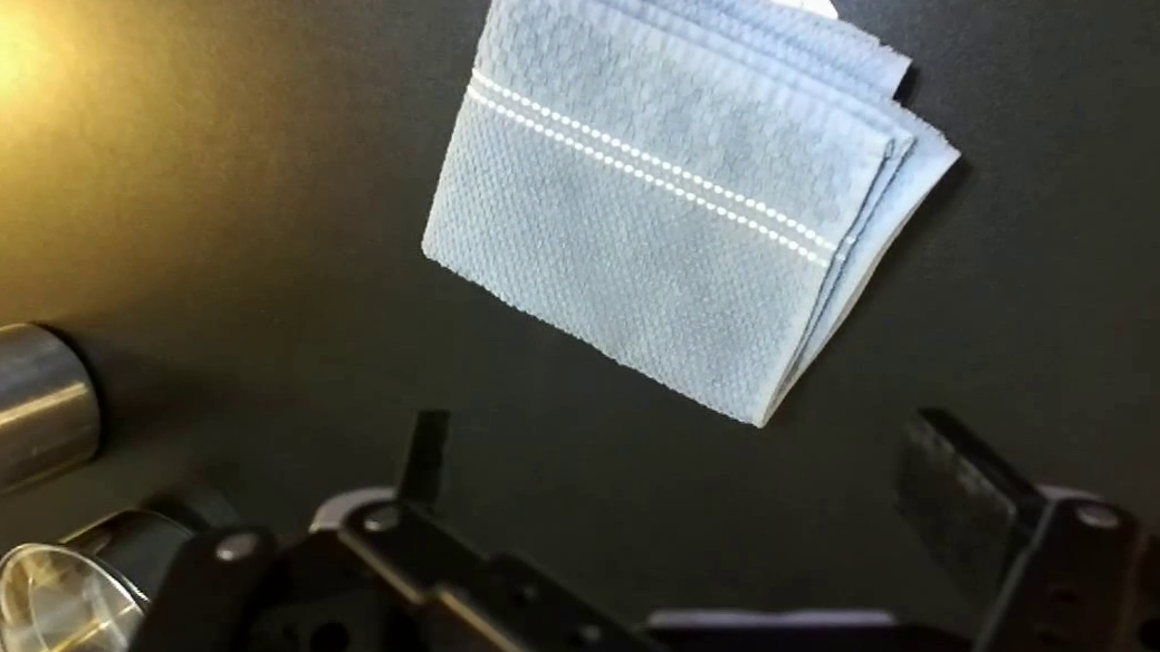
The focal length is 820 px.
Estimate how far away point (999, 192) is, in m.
0.375
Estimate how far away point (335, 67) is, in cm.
49.1
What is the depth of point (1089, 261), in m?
0.369
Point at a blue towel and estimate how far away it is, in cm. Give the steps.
Position in the image: (690, 172)
Opposite edges: (476, 61), (874, 265)
Span in pixels = √((874 − 476)² + (265 − 61)²) = 447 px
True span ≈ 22.1 cm
Depth = focal length × true span ÷ span in pixels = 820 × 22.1 ÷ 447 = 40.5 cm
